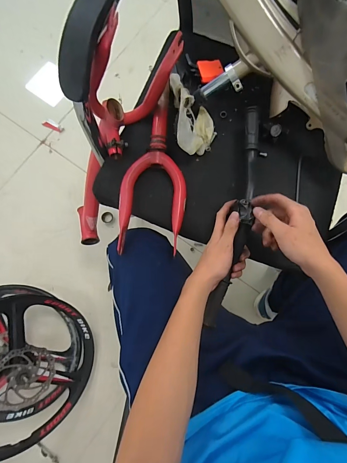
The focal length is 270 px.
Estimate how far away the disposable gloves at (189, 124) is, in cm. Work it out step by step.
Opposite edges: (178, 73), (188, 154)
True size ~ 15.8 cm
Size in the image = sqrt((188 - 178)**2 + (154 - 73)**2) = 82 px
Distance = focal length * true size / size in the image = 270 * 15.8 / 82 = 52.0 cm
